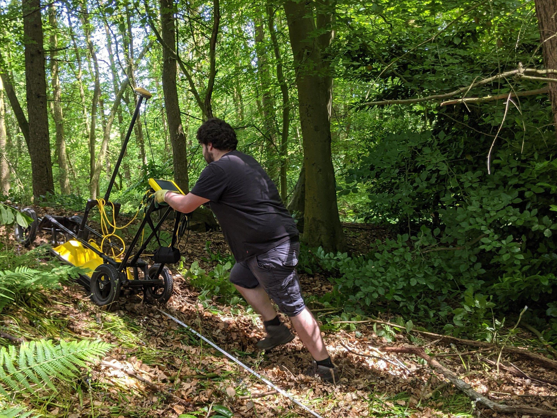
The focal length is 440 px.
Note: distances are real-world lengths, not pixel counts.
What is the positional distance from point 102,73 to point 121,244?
570 inches

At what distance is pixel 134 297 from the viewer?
417cm

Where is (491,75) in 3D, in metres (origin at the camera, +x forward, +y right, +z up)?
(4.90, 2.27, 1.42)

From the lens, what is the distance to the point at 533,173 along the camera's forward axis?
4719mm

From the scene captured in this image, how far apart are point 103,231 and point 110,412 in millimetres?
2317

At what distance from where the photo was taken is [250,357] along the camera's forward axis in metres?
3.74

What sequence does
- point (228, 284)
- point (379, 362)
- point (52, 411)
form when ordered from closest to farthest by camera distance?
1. point (52, 411)
2. point (379, 362)
3. point (228, 284)

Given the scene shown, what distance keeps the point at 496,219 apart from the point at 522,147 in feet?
6.68

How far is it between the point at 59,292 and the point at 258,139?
7.24 m

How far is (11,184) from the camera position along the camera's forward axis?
13.5m

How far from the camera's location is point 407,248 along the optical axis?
5230 millimetres

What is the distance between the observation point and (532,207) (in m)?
5.06

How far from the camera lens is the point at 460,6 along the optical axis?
511cm

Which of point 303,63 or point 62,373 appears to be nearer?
point 62,373

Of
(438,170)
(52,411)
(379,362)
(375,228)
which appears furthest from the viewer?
(375,228)

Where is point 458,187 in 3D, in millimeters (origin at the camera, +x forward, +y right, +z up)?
(5681, 2232, 266)

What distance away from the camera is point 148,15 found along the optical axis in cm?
554

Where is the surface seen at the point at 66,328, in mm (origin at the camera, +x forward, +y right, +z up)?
(3229, -1592, -894)

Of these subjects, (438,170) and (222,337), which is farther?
(438,170)

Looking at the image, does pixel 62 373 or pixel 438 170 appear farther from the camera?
pixel 438 170

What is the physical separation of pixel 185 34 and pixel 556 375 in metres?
7.76

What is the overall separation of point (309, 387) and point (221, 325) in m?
1.14

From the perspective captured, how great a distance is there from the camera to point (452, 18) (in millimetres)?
6691
